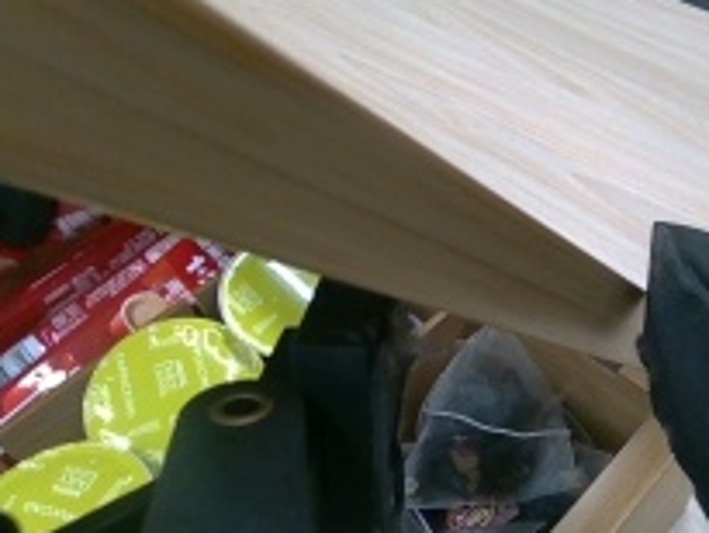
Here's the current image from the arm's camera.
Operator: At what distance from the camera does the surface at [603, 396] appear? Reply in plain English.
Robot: The surface at [603, 396] appears at a camera distance of 219 mm.
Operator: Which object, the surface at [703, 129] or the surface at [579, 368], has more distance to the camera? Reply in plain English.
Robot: Checking the surface at [703, 129] against the surface at [579, 368], the farther from the camera turns out to be the surface at [703, 129].
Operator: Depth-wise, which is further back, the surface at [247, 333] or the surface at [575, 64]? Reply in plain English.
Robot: Comparing how far the surface at [247, 333] and the surface at [575, 64] are from the camera, the farther is the surface at [575, 64].
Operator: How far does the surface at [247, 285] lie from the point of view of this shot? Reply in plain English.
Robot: The camera is separated from the surface at [247, 285] by 251 mm.
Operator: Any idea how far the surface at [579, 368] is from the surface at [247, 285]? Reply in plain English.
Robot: The actual distance between the surface at [579, 368] and the surface at [247, 285] is close to 109 mm.
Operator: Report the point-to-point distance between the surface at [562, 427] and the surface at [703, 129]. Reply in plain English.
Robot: Taking depth into account, the surface at [562, 427] and the surface at [703, 129] are 233 mm apart.
